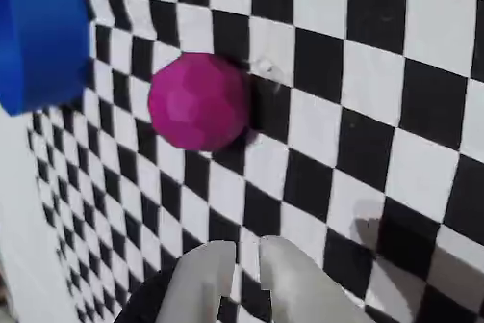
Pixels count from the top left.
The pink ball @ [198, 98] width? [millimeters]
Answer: I'd estimate 32 mm.
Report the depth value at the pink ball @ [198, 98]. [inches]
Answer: I'd estimate 6.4 in.
